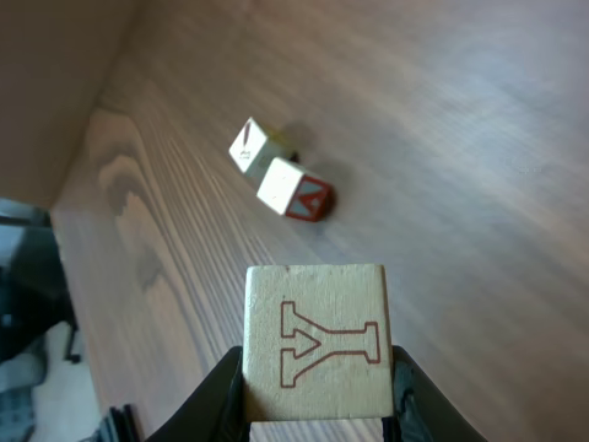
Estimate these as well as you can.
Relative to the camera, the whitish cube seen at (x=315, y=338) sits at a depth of 8.3 cm.
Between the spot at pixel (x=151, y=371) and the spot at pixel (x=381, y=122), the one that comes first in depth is the spot at pixel (x=381, y=122).
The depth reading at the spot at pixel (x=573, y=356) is 15.7 cm.
